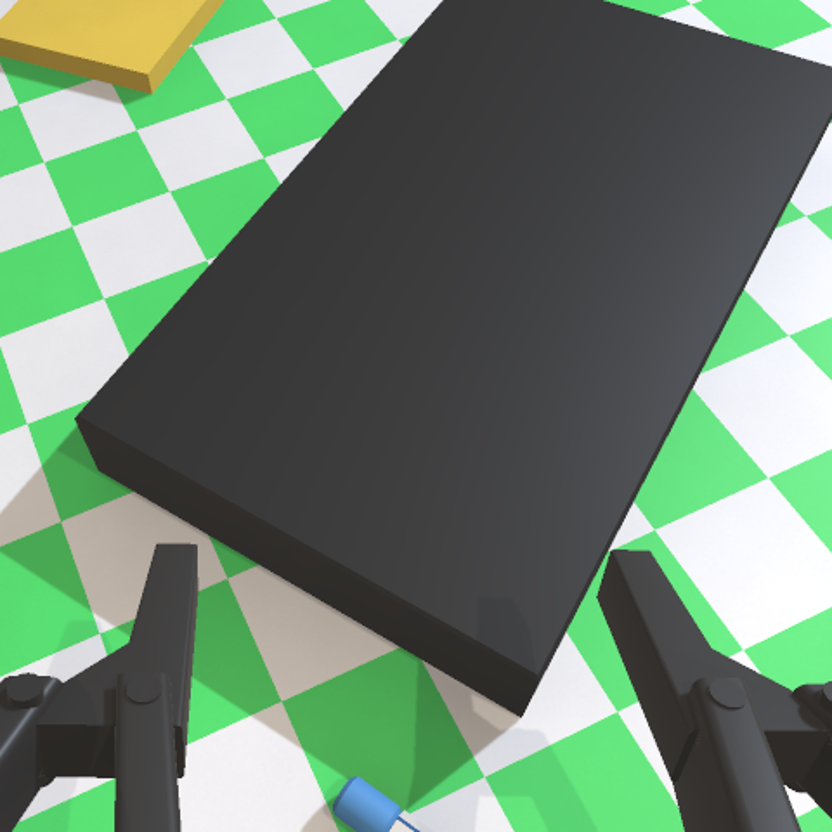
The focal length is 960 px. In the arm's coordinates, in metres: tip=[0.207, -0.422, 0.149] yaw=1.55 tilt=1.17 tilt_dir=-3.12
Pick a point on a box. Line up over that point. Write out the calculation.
Box: pixel (470, 323)
Going straight down, the gripper lands at: (391, 697)
Gap right in the picture ≈ 0.024 m
Gap up in the picture ≈ 0.082 m
Picture right, in the arm's axes = (cos(yaw), sin(yaw)) = (cos(1.55), sin(1.55)) = (0.021, 1.000)
Picture up, in the arm's axes = (-sin(yaw), cos(yaw)) = (-1.000, 0.021)
Move = gap right × picture right + gap up × picture up = 0.024 × (0.021, 1.000) + 0.082 × (-1.000, 0.021) = (-0.081, 0.026) m
Target = tip + move = (0.207, -0.422) + (-0.081, 0.026) = (0.126, -0.396) m
Distance to move = √((-0.081)² + 0.026²) = 0.085 m
Lined up to begin with (within 0.02 m)? 0.085 ≥ 0.02, so no
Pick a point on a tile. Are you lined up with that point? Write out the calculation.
Tile: pixel (103, 37)
Going straight down, the gripper lands at: (391, 697)
Gap right in the picture ≈ -0.084 m
Gap up in the picture ≈ 0.228 m
Picture right, in the arm's axes = (cos(yaw), sin(yaw)) = (cos(1.55), sin(1.55)) = (0.021, 1.000)
Picture up, in the arm's axes = (-sin(yaw), cos(yaw)) = (-1.000, 0.021)
Move = gap right × picture right + gap up × picture up = -0.084 × (0.021, 1.000) + 0.228 × (-1.000, 0.021) = (-0.230, -0.079) m
Target = tip + move = (0.207, -0.422) + (-0.230, -0.079) = (-0.023, -0.501) m
Distance to move = √((-0.230)² + (-0.079)²) = 0.243 m
Lined up (within 0.02 m)? 0.243 ≥ 0.02, so no
